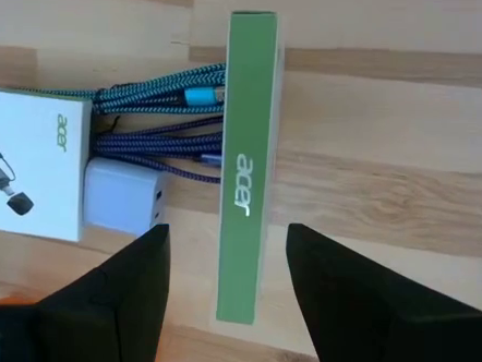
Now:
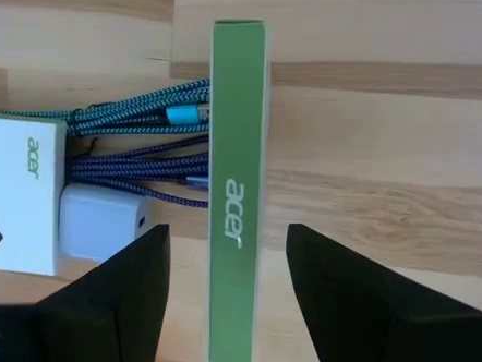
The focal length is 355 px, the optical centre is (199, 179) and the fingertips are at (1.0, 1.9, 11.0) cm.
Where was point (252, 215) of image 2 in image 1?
[259, 188]
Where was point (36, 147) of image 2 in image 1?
[65, 123]
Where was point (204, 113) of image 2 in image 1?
[220, 96]
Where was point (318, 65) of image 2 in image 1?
[330, 52]
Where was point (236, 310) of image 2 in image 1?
[240, 273]
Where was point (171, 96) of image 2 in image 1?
[189, 78]
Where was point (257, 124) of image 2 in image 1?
[267, 106]
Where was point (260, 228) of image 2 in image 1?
[266, 202]
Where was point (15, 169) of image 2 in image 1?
[47, 143]
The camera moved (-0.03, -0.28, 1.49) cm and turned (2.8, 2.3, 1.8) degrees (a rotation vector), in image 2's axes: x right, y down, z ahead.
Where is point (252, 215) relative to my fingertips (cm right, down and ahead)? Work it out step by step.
Same point in image 1: (259, 188)
Lens distortion: small
Without the rotation = (259, 188) rotated by (-2.8, -2.3, -1.8) degrees = (245, 204)
Shift in y = 204 - 215 = -11 px
Pixels from centre = 204 - 179 = 25 px
Depth = (focal length * move down - pixels from centre * move ahead) / shift = (355 * (-0.28) - 25 * 1.49) / (-11) = (-99.4 - 37.25) / (-11) = -136.65 / (-11) = 12.4 cm
Right of the camera = (x - centre x) * depth / focal length = (252 - 199) * 12.4 / 355 = 1.9 cm
Down from the camera = (y - centre y) * depth / focal length = (215 - 179) * 12.4 / 355 = 1.3 cm
From the fingertips = (right, down, depth) - fingertips = (1.9, 1.3, 12.4) - (1.0, 1.9, 11.0) = (0.9, -0.6, 1.4) cm
If I closed now, would that point be between the fingertips? no
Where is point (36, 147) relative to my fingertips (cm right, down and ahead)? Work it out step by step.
Same point in image 1: (65, 123)
Lens distortion: small
Without the rotation = (65, 123) rotated by (-2.8, -2.3, -1.8) degrees = (48, 144)
Shift in x = 48 - 36 = 12 px
Pixels from centre = 48 - 199 = -151 px
Depth = (focal length * move right - pixels from centre * move ahead) / shift = (355 * (-0.03) - (-151) * 1.49) / 12 = (-10.65 - (-224.99)) / 12 = 214.34 / 12 = 17.9 cm
Right of the camera = (x - centre x) * depth / focal length = (36 - 199) * 17.9 / 355 = -8.2 cm
Down from the camera = (y - centre y) * depth / focal length = (147 - 179) * 17.9 / 355 = -1.6 cm
From the fingertips = (right, down, depth) - fingertips = (-8.2, -1.6, 17.9) - (1.0, 1.9, 11.0) = (-9.2, -3.5, 6.9) cm
If I closed now, would that point be between the fingertips? no
